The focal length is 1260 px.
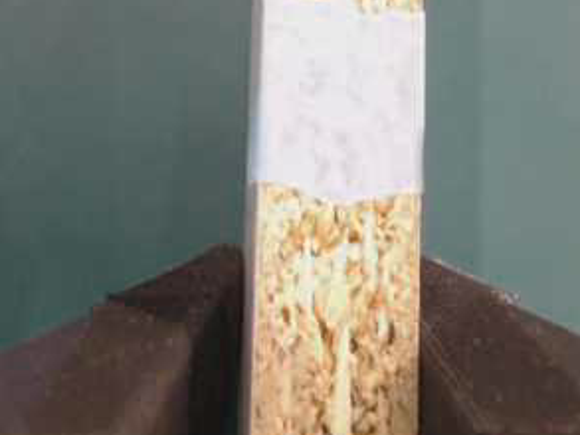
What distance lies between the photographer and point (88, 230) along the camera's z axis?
0.554 ft

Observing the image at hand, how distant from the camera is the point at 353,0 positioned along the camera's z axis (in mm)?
127

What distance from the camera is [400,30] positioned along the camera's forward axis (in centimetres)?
13.2

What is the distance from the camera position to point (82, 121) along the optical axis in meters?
0.17

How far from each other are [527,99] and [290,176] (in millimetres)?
63

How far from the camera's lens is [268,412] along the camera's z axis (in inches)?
5.20

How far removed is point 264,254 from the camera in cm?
13.3

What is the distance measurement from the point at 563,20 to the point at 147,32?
0.06 metres

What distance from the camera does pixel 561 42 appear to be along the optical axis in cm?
17.8

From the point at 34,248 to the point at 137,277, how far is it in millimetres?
14

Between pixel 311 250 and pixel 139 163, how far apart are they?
5.6 centimetres

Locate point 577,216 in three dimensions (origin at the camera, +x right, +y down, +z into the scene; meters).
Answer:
(0.040, 0.000, 0.175)

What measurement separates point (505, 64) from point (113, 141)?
5.6 cm

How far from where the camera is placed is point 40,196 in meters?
0.17

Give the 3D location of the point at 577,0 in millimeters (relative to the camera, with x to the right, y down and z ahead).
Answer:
(41, -31, 179)

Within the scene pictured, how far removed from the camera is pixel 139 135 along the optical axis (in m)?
0.17

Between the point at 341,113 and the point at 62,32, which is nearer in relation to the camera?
the point at 341,113

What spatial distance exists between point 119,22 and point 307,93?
0.179 feet

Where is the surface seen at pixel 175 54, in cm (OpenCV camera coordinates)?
(-1.6, -2.2, 17.3)

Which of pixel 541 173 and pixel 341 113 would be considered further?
pixel 541 173

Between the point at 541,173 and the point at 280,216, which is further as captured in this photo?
the point at 541,173
